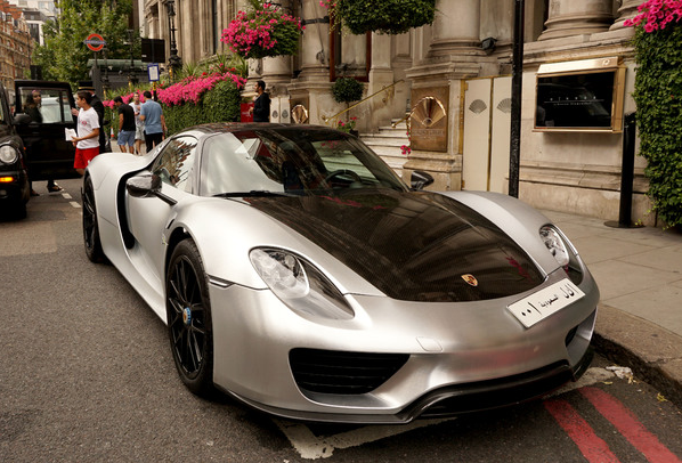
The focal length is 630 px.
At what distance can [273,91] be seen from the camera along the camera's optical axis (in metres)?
17.7

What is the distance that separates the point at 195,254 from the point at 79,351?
133 centimetres

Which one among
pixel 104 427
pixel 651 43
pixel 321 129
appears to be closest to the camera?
pixel 104 427

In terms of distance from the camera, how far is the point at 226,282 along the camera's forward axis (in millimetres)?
2666

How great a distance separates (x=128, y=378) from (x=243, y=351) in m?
1.15

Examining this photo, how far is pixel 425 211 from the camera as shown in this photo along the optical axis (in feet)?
11.3

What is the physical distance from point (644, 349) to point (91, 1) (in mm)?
51663

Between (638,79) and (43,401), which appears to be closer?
(43,401)

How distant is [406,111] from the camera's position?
1499cm

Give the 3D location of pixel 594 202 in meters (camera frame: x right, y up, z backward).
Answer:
(3.13, 0.36, -7.70)

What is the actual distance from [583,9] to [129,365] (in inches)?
290

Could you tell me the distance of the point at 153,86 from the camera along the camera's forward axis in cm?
2379

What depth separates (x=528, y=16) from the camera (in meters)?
11.6

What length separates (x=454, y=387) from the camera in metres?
2.36

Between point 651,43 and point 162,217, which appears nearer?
point 162,217

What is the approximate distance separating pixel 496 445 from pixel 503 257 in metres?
0.87

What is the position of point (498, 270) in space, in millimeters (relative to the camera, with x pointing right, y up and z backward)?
(721, -180, -2863)

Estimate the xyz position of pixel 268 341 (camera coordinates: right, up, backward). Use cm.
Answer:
(-28, -43, -244)

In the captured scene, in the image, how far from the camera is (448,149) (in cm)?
998

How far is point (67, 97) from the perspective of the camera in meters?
12.2

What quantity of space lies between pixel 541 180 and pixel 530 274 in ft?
19.3

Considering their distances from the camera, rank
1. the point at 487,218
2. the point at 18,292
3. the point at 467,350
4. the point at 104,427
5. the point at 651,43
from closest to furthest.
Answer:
the point at 467,350 < the point at 104,427 < the point at 487,218 < the point at 18,292 < the point at 651,43

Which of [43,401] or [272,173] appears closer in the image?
[43,401]
